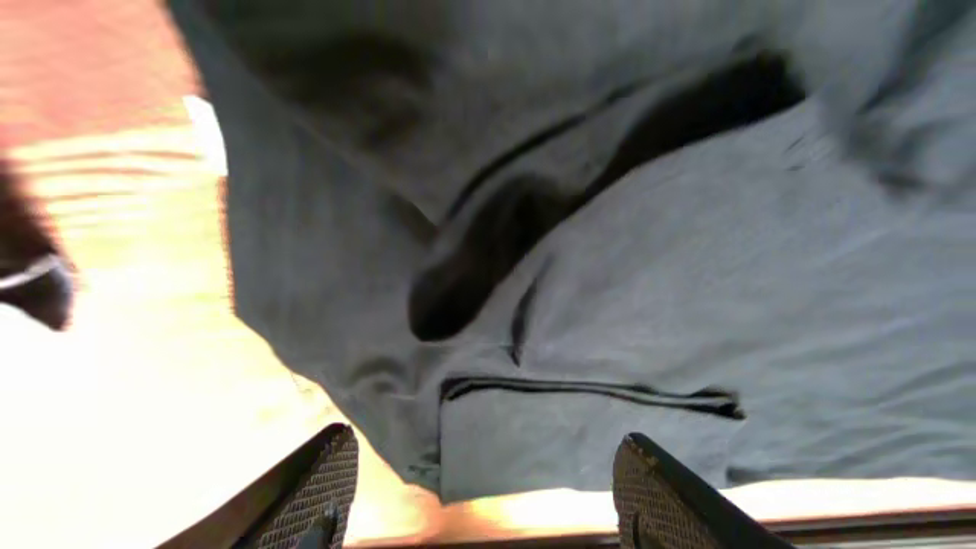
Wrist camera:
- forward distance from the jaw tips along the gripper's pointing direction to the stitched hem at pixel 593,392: 0.140 metres
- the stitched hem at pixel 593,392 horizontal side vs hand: right
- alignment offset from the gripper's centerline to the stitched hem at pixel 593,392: right: 0.055 metres, then down: 0.100 metres
